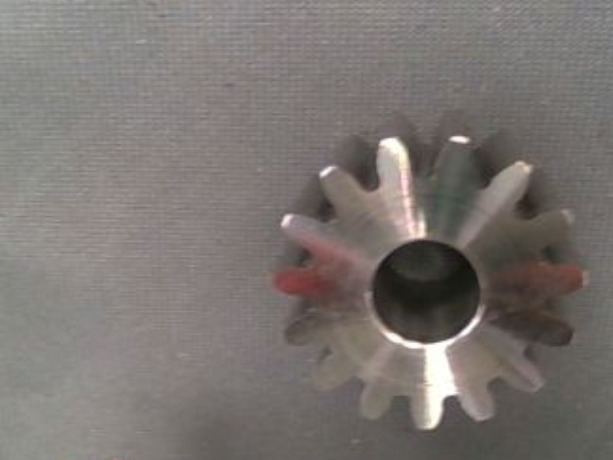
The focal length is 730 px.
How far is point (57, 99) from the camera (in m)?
0.117
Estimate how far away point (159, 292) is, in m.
0.129
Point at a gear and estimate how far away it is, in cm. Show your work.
Location: (428, 288)
Edge pixels: (399, 139), (456, 396)
Span in pixels = √((456 - 399)² + (396 - 139)²) = 263 px
Real span ≈ 3.7 cm
Depth = focal length × real span / span in pixels = 730 × 3.7 / 263 = 10.3 cm
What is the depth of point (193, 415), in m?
0.139
